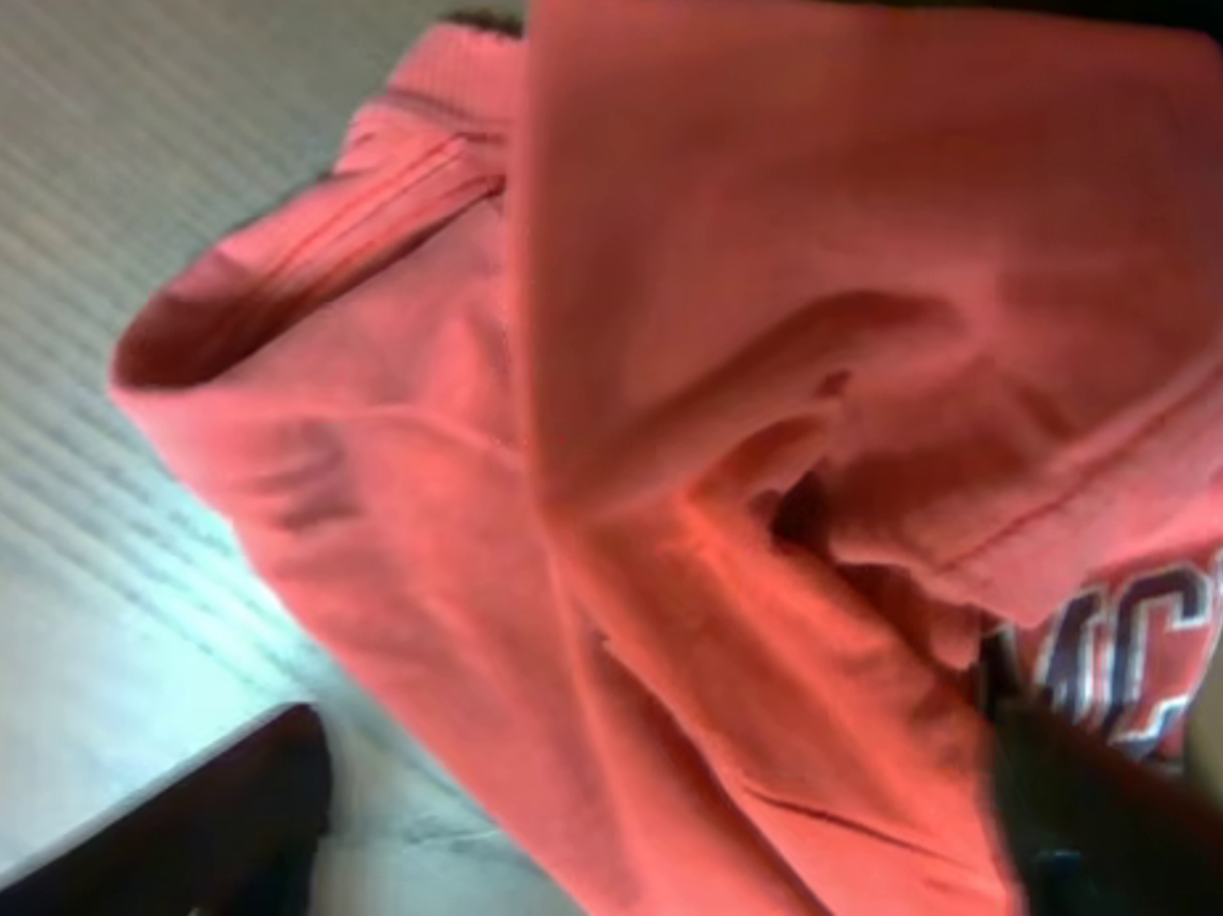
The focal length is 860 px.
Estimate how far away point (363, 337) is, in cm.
15.7
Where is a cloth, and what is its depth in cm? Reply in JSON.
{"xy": [771, 345], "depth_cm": 14.3}
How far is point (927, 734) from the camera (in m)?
0.161
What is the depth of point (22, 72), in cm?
14.8
